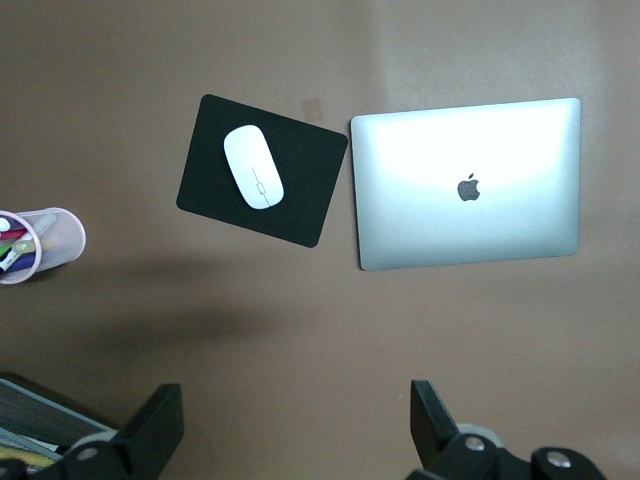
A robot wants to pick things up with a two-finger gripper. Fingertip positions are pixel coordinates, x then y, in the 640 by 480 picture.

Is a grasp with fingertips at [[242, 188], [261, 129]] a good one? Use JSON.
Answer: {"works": false, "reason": "finger_hits_object"}

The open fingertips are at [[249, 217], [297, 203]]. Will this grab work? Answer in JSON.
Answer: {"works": false, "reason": "slips"}

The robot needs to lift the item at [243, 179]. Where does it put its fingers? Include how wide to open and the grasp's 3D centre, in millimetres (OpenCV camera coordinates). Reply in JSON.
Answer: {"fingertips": [[230, 178], [281, 157]], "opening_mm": 76, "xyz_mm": [-92, -103, 526]}

